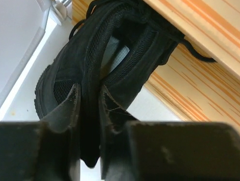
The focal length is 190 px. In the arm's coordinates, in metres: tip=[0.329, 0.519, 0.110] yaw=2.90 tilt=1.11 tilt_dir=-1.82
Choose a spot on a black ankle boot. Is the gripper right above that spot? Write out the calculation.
Black ankle boot: pixel (98, 55)
Where the gripper would land: (90, 86)
Error right in the picture ≈ 0.006 m
Error up in the picture ≈ 0.019 m
Picture right, in the arm's axes = (cos(yaw), sin(yaw)) = (cos(2.90), sin(2.90)) = (-0.971, 0.239)
Picture up, in the arm's axes = (-sin(yaw), cos(yaw)) = (-0.239, -0.971)
Move = error right × picture right + error up × picture up = 0.006 × (-0.971, 0.239) + 0.019 × (-0.239, -0.971) = (-0.010, -0.017) m
New position = tip + move = (0.329, 0.519) + (-0.010, -0.017) = (0.319, 0.502) m
Length of the move = √((-0.010)² + (-0.017)²) = 0.01972 m
Lined up (within 0.02 m)? 0.01972 < 0.02, so yes
